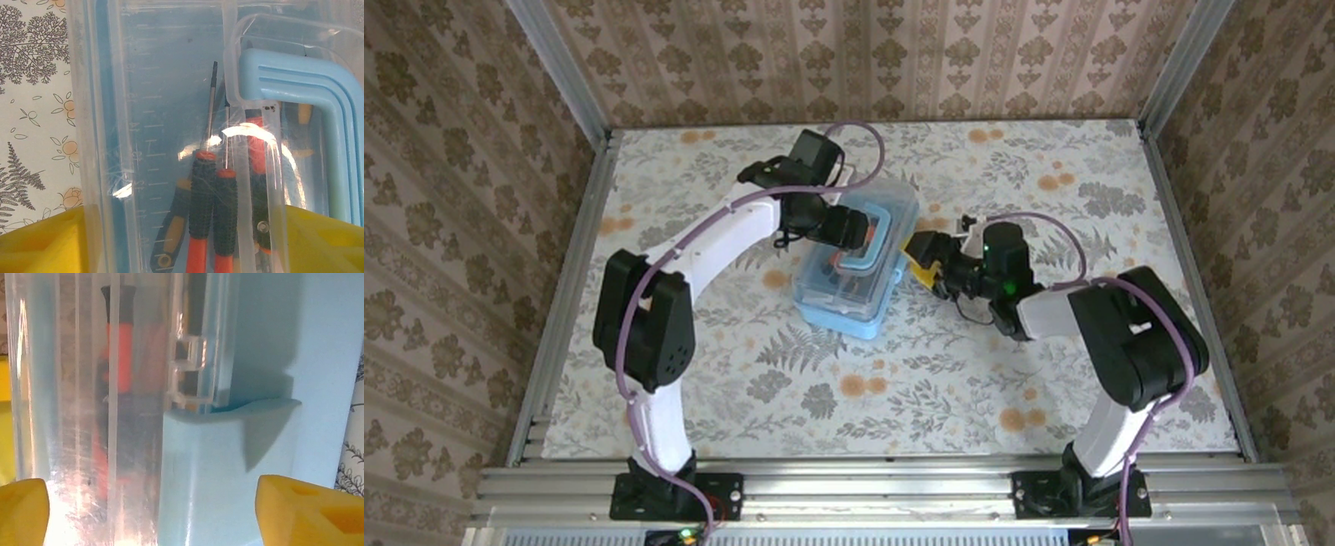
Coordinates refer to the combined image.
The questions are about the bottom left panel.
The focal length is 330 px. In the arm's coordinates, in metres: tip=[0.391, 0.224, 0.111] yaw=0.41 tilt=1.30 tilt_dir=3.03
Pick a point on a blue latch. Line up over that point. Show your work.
Blue latch: at (226, 476)
Spot straight below the gripper: (189, 488)
Offset right in the picture ≈ 0.001 m
Offset up in the picture ≈ 0.003 m
Picture right, in the arm's axes = (cos(yaw), sin(yaw)) = (cos(0.41), sin(0.41)) = (0.917, 0.399)
Picture up, in the arm's axes = (-sin(yaw), cos(yaw)) = (-0.399, 0.917)
Move = offset right × picture right + offset up × picture up = 0.001 × (0.917, 0.399) + 0.003 × (-0.399, 0.917) = (0.000, 0.003) m
Goal = tip + move = (0.391, 0.224) + (0.000, 0.003) = (0.391, 0.227) m
Distance to move = √(0.000² + 0.003²) = 0.003 m
Lined up before moving (within 0.02 m)? 0.003 < 0.02, so yes
